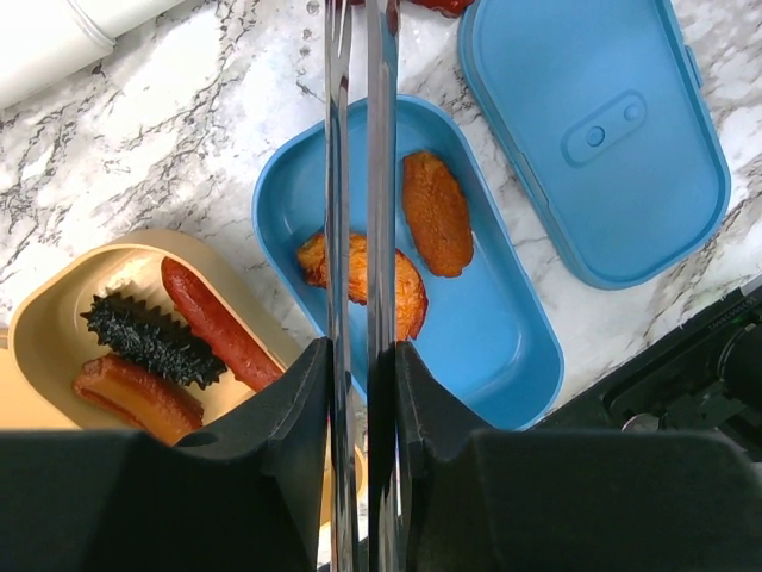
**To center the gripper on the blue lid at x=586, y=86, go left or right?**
Easy: right.

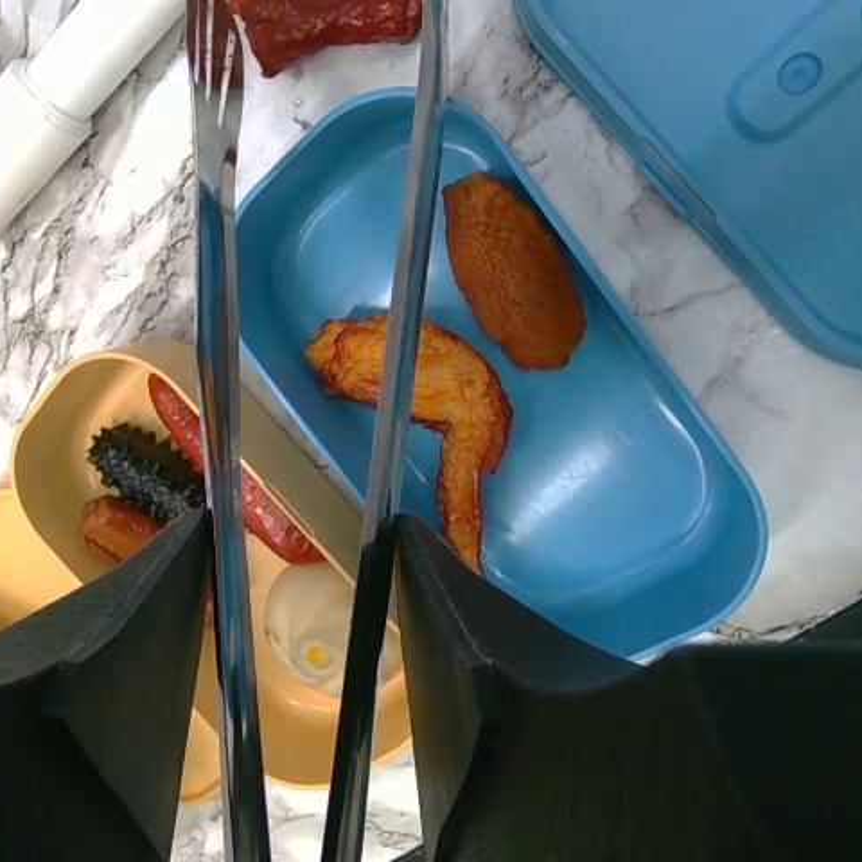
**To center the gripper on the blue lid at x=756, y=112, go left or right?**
Easy: right.

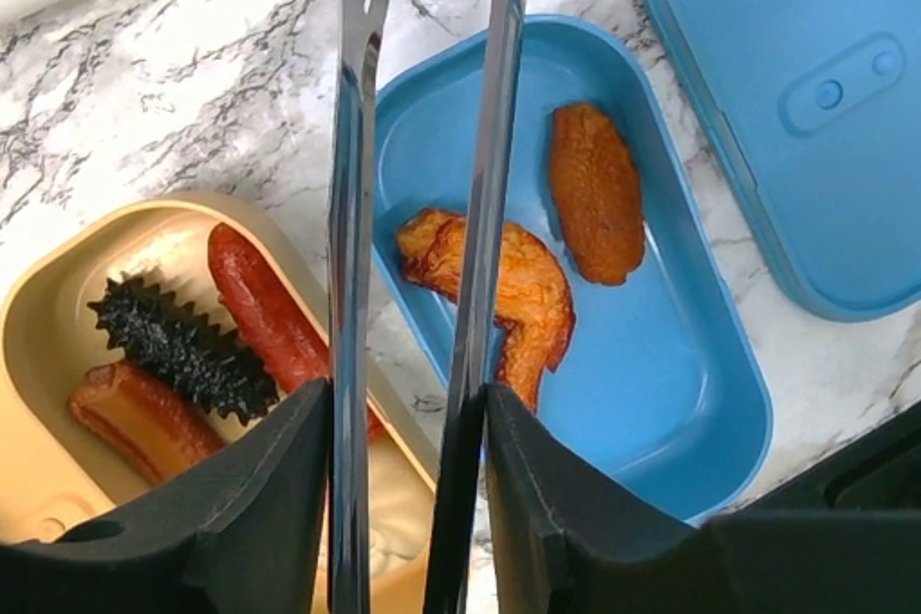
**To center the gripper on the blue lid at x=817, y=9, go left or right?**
Easy: right.

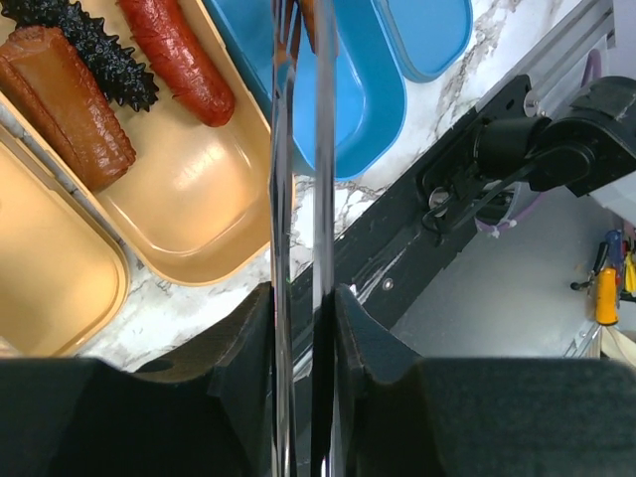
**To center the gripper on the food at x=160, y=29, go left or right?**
Easy: left.

